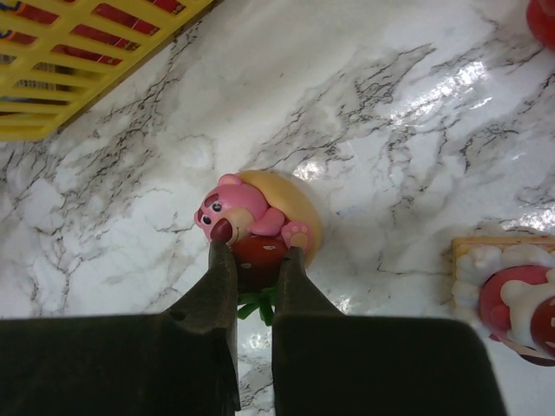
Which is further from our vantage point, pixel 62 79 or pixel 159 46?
pixel 159 46

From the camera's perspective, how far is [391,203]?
0.17m

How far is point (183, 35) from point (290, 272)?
16.0 centimetres

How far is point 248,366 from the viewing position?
0.21m

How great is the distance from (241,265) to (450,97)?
0.12 m

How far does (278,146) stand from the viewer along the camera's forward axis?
7.32 inches

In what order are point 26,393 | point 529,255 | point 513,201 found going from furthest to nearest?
point 513,201, point 529,255, point 26,393

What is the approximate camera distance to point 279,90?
0.18 metres

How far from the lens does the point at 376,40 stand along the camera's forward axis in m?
0.16

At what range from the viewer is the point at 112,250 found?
23.1 cm

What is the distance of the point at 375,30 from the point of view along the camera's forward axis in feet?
0.54

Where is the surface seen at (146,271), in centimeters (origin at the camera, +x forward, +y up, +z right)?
(22.4, -4.1, -8.8)

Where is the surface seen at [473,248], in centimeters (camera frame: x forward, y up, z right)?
(14.0, -1.6, 8.0)

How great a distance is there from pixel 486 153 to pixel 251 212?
0.363 ft

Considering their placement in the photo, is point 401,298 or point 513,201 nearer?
point 513,201

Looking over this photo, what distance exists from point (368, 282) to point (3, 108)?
210 mm

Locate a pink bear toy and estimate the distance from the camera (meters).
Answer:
(238, 208), 0.153 meters

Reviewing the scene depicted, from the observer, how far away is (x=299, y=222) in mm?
155
